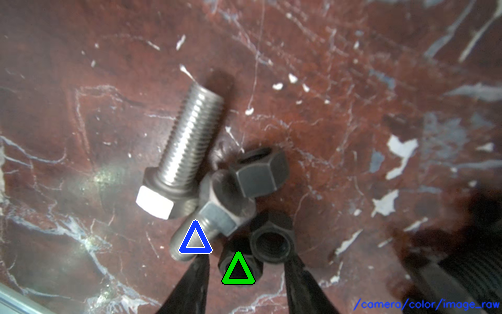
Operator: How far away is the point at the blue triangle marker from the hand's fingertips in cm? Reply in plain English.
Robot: I'd put it at 3.6 centimetres.
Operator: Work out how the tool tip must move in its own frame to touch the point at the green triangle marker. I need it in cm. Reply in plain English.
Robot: 0.4 centimetres to the left, 0.2 centimetres down and 0.4 centimetres back from the fingertips.
